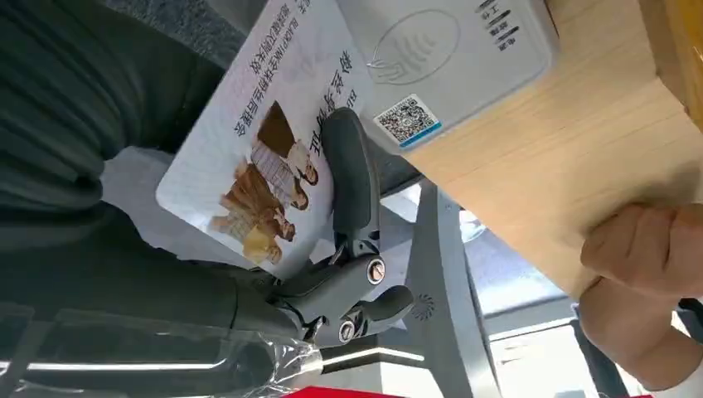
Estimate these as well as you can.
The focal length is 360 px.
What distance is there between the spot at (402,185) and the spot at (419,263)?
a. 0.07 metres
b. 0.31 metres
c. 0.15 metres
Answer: b
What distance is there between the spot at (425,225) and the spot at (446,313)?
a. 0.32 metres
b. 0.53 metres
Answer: a
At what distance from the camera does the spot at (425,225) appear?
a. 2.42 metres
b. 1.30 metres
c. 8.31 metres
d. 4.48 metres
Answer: b
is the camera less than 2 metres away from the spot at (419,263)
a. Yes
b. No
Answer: a
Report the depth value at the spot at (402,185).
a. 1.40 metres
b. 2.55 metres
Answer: a
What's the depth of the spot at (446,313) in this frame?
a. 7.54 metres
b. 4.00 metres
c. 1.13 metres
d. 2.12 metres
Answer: c
